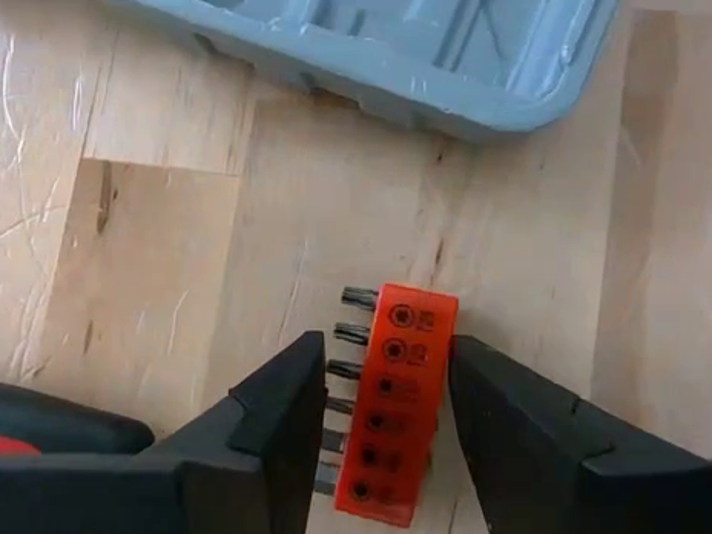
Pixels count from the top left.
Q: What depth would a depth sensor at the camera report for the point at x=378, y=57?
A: 105 millimeters
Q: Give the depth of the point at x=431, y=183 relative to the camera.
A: 123 millimeters
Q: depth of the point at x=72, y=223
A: 125 millimeters
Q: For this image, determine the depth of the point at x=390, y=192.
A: 123 millimeters
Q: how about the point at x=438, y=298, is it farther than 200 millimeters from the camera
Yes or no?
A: No
